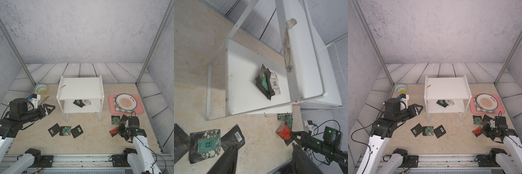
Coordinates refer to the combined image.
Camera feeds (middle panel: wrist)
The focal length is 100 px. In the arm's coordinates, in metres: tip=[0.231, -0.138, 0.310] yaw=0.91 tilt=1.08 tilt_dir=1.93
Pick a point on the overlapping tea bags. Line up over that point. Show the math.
Overlapping tea bags: at (267, 82)
Going straight down, the gripper lands at: (192, 138)
Offset right in the picture ≈ 0.139 m
Offset up in the picture ≈ 0.158 m
Picture right, in the arm's axes = (cos(yaw), sin(yaw)) = (cos(0.91), sin(0.91)) = (0.614, 0.790)
Picture up, in the arm's axes = (-sin(yaw), cos(yaw)) = (-0.790, 0.614)
Move = offset right · picture right + offset up · picture up = 0.139 · (0.614, 0.790) + 0.158 · (-0.790, 0.614) = (-0.039, 0.207) m
Goal = tip + move = (0.231, -0.138) + (-0.039, 0.207) = (0.192, 0.069) m
Distance to move = √((-0.039)² + 0.207²) = 0.211 m
Lined up already (within 0.02 m)? 0.211 ≥ 0.02, so no
